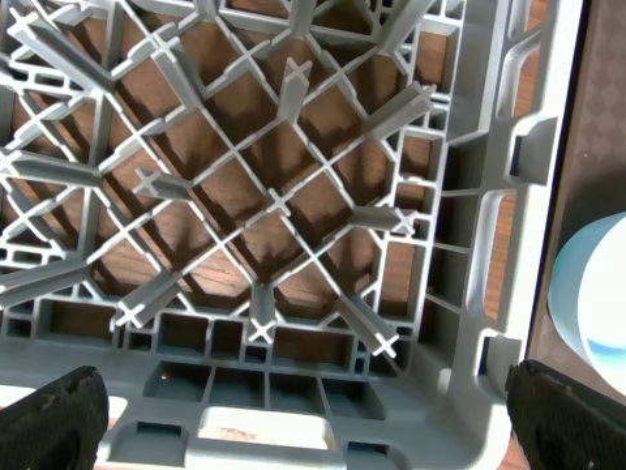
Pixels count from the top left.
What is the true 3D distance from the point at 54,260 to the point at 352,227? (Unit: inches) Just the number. 6.8
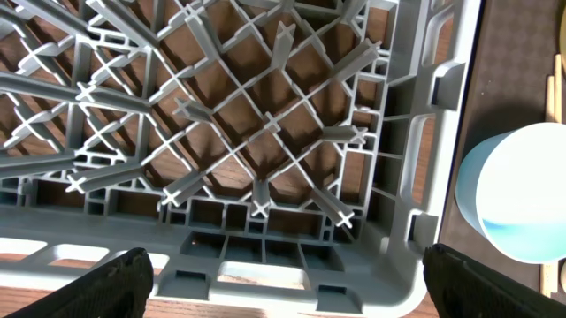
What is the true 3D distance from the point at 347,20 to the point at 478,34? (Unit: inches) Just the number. 5.2
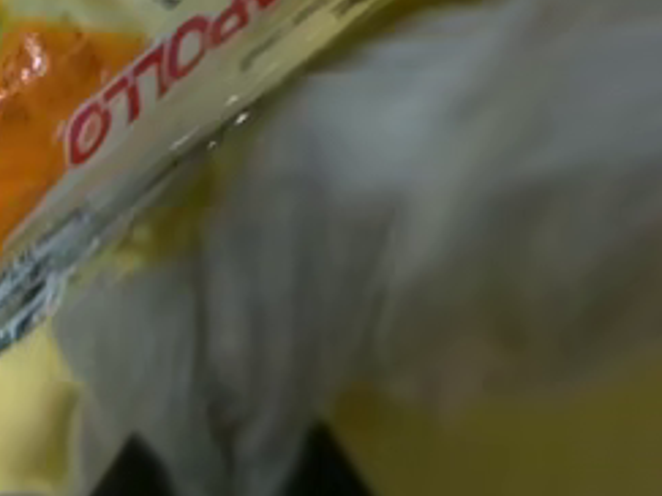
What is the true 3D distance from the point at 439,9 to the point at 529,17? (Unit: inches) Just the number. 0.4
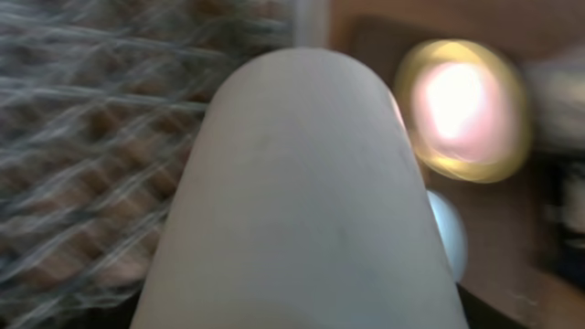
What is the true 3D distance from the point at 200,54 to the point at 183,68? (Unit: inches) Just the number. 0.9
